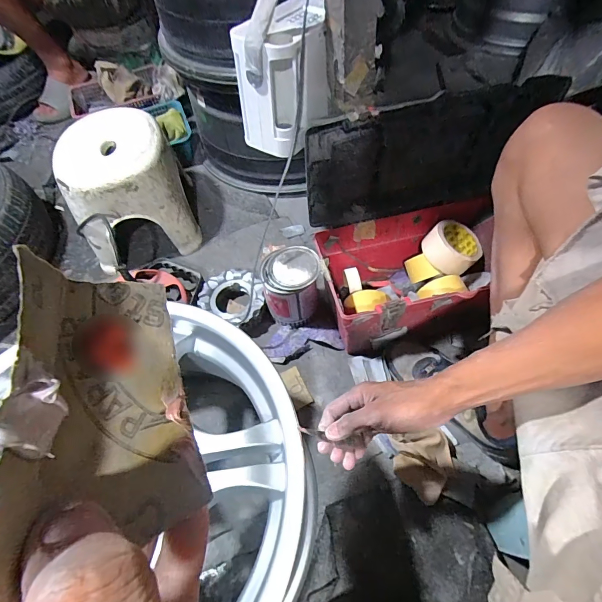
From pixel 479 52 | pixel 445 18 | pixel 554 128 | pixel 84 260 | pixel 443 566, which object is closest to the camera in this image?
pixel 554 128

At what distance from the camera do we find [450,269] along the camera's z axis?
26.50 inches

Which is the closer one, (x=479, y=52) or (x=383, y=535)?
(x=383, y=535)

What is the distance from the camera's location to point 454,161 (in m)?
0.628

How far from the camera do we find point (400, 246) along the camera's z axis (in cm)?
73.4

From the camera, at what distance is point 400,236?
0.714m

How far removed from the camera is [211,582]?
517mm

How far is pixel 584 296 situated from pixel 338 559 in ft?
1.511

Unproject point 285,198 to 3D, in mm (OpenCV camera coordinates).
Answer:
(-41, -267, 950)

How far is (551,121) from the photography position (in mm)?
398

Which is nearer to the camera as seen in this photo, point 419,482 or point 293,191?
point 419,482

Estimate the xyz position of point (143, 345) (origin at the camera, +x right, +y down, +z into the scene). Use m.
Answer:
(-0.054, 0.015, 0.125)

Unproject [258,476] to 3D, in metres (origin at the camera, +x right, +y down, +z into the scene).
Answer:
(-0.046, 0.190, 0.392)

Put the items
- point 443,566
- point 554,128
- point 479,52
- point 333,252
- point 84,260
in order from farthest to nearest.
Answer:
1. point 479,52
2. point 84,260
3. point 333,252
4. point 443,566
5. point 554,128

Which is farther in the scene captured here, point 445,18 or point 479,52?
point 445,18

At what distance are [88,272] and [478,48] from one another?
3.855 feet

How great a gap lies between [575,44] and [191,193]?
0.969 meters

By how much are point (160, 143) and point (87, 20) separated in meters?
0.706

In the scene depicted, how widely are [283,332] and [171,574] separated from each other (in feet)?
2.070

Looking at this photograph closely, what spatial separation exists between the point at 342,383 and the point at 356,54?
1.702 ft

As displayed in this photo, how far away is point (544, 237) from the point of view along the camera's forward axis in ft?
1.373

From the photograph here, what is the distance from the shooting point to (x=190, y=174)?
100.6cm

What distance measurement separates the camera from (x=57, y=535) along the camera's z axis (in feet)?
0.264
